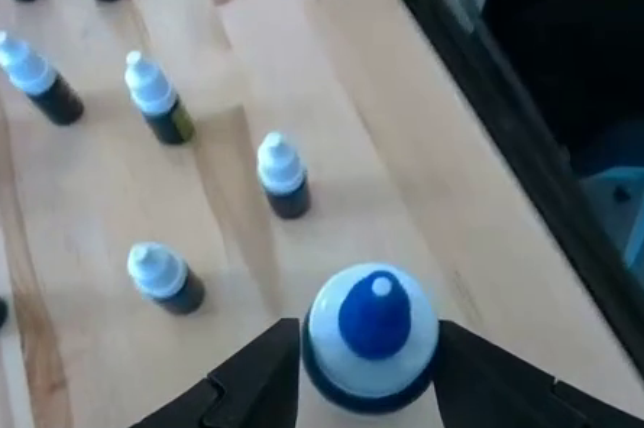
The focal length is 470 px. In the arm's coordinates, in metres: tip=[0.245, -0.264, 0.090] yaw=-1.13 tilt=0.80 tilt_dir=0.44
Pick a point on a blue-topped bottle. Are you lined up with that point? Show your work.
Blue-topped bottle: at (371, 339)
Where the gripper would land if lowered vertically: (373, 344)
Offset right in the image ~ -0.002 m
Offset up in the image ~ -0.005 m
Image right, in the arm's axes = (cos(yaw), sin(yaw)) = (cos(-1.13), sin(-1.13)) = (0.427, -0.904)
Image up, in the arm's axes = (-sin(yaw), cos(yaw)) = (0.904, 0.427)
Move = offset right * image right + offset up * image up = -0.002 * (0.427, -0.904) + (-0.005) * (0.904, 0.427) = (-0.005, 0.000) m
Goal = tip + move = (0.245, -0.264) + (-0.005, 0.000) = (0.240, -0.264) m
Distance to move = sqrt((-0.005)**2 + 0.000**2) = 0.005 m
Lined up (within 0.02 m)? 0.005 < 0.02, so yes
